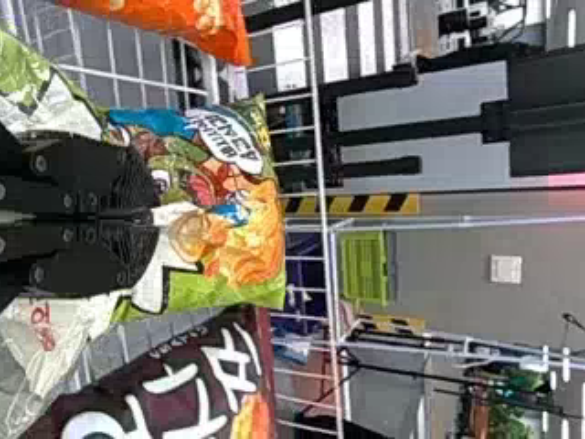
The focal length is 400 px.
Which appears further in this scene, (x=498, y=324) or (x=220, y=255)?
(x=498, y=324)

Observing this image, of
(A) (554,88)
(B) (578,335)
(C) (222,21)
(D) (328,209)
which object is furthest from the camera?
(D) (328,209)

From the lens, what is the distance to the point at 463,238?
72.06 inches

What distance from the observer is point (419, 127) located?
1118mm

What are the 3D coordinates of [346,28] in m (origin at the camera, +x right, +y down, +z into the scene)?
(0.225, -0.800, 1.646)

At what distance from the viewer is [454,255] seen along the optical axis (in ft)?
6.090

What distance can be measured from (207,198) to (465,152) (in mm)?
1834

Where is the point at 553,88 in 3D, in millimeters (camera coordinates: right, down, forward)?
(679, -341, 1020)

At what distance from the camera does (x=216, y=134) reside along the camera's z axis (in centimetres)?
24.2

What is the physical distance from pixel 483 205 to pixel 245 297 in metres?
1.781

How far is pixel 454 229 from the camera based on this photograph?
184.0cm

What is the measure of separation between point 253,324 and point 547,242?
177.5 centimetres

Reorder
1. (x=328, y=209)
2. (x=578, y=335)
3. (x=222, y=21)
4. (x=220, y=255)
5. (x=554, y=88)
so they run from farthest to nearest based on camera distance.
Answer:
(x=328, y=209) > (x=578, y=335) > (x=554, y=88) > (x=222, y=21) > (x=220, y=255)

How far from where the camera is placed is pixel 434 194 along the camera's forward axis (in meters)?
1.889

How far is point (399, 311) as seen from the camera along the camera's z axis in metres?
2.033

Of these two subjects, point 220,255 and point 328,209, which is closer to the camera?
point 220,255

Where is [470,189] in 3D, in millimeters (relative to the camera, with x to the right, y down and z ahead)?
(828, -141, 1833)

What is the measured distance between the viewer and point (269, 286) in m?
0.275

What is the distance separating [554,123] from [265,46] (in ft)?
4.819

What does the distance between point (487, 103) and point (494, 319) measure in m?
1.165

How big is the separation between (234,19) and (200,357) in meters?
0.236

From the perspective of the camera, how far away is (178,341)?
0.866ft

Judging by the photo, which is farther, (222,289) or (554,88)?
(554,88)
